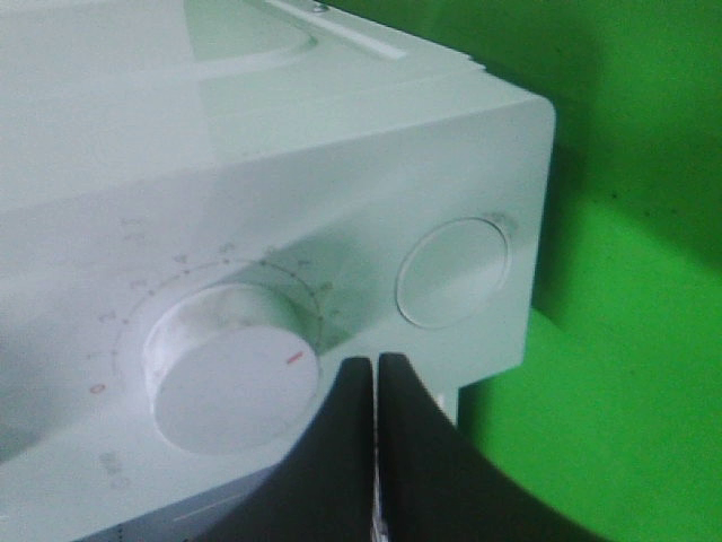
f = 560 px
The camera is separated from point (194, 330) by 12 cm.
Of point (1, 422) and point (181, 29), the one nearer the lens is point (1, 422).
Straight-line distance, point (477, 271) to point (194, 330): 8 cm.
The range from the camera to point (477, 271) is 15 cm.
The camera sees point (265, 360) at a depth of 12 cm.
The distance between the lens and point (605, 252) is 16 cm.
